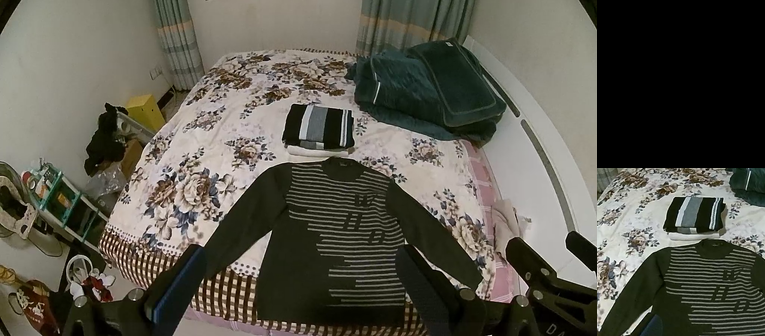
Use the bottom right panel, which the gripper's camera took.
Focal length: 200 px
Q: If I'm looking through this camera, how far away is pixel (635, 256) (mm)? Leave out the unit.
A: 867
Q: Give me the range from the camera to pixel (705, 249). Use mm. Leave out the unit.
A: 809
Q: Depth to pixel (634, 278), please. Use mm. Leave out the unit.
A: 782
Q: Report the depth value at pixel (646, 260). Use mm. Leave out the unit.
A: 830
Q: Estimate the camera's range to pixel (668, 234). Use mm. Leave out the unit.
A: 899
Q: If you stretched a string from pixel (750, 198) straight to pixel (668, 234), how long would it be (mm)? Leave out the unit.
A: 455
